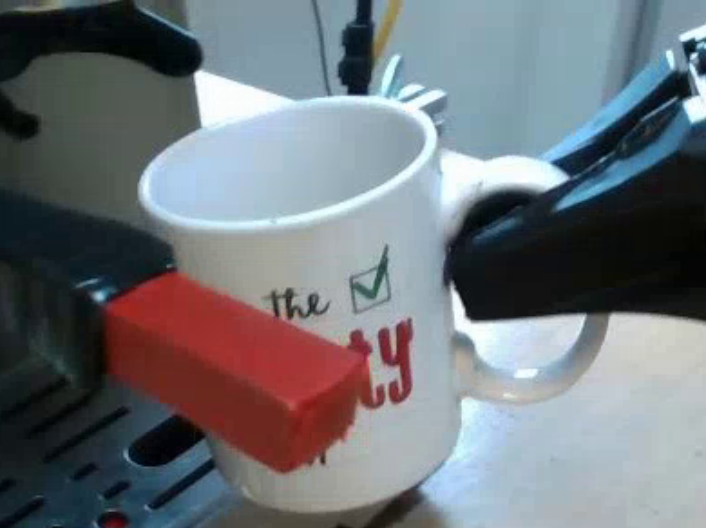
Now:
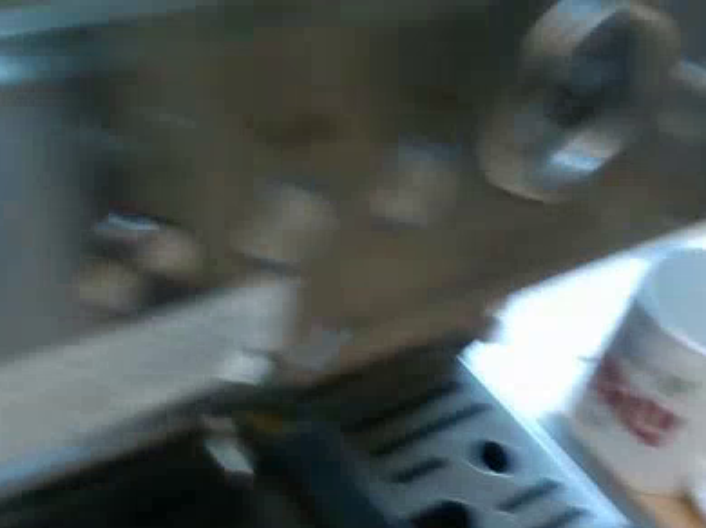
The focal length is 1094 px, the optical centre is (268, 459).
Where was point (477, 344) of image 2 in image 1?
hidden
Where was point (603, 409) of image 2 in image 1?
hidden
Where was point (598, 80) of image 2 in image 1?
out of view
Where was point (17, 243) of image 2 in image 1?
out of view
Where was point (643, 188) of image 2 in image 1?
out of view
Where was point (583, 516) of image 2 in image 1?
hidden
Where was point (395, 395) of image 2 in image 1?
hidden
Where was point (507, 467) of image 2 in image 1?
hidden
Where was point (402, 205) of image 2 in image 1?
out of view
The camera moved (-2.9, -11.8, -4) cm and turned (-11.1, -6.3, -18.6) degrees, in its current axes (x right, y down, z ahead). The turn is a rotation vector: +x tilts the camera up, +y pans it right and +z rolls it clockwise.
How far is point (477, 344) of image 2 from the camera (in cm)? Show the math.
Match in image 1: hidden, so can't triangulate
Depth: about 50.6 cm
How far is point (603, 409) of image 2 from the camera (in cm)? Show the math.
Match in image 1: hidden, so can't triangulate
Depth: about 52.4 cm
